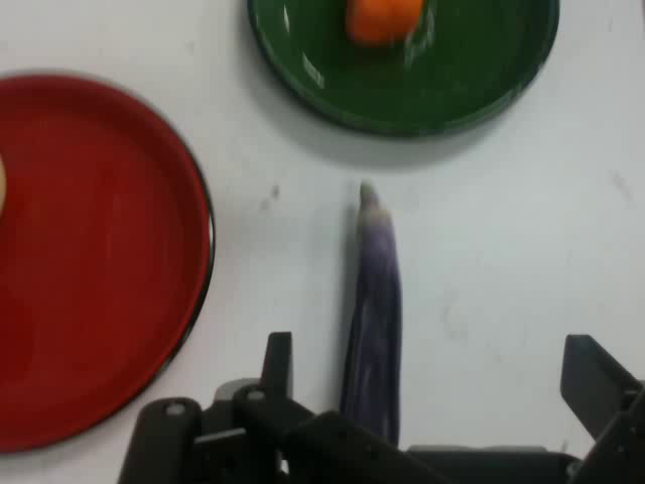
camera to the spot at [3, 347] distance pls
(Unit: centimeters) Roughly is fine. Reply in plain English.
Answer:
I'd say 37 centimetres.
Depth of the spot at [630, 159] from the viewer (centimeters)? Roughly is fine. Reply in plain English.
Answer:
The spot at [630, 159] sits about 42 centimetres away.
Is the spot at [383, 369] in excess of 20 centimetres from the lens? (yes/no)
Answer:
yes
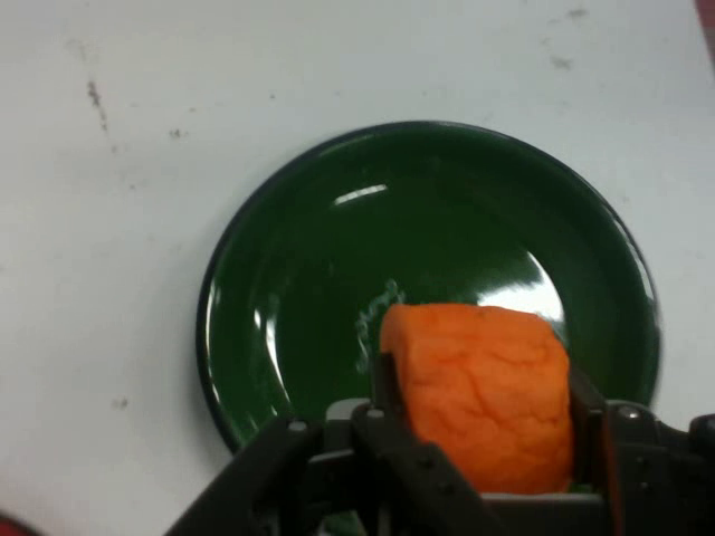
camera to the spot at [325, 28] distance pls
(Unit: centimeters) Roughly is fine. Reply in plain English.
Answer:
I'd say 41 centimetres.
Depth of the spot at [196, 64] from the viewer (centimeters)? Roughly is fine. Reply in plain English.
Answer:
The spot at [196, 64] sits about 40 centimetres away.
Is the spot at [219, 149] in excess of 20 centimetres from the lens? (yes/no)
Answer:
yes
